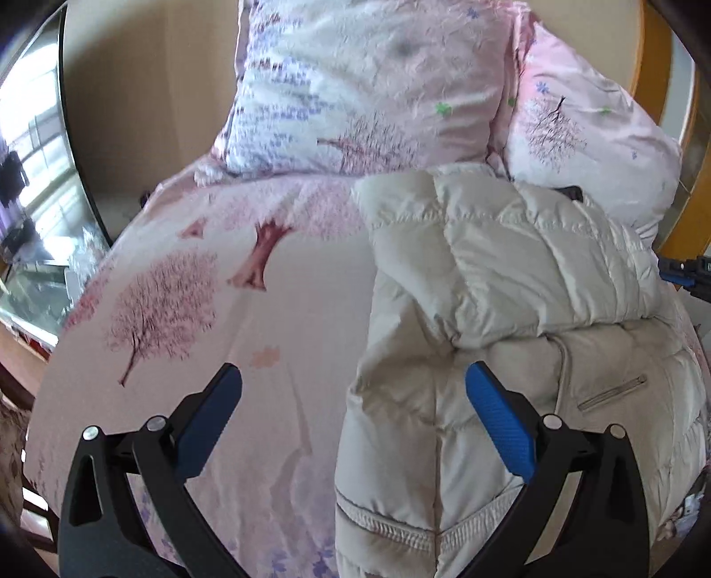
Q1. How far away does the spot at pixel column 425, row 378 sit from the point where this was shot?
A1. ~15.2 centimeters

Q2. The spot at pixel column 354, row 292 closer than 60 centimeters to the lens?
A2. Yes

Q3. Find the distance between the pink tree-print bedsheet at column 275, row 311 and the camera.
A3. ~21.6 centimeters

Q4. How far away from the viewer does the spot at pixel column 445, row 230 sit?
A4. ~20.5 centimeters

Q5. distance from the spot at pixel column 445, row 230 to the pink tree-print bedsheet at column 275, row 311?
A5. ~15.1 centimeters

Q6. Is the distance from the camera to the spot at pixel column 429, row 379 greater than the distance to the spot at pixel column 343, row 138?
A6. No

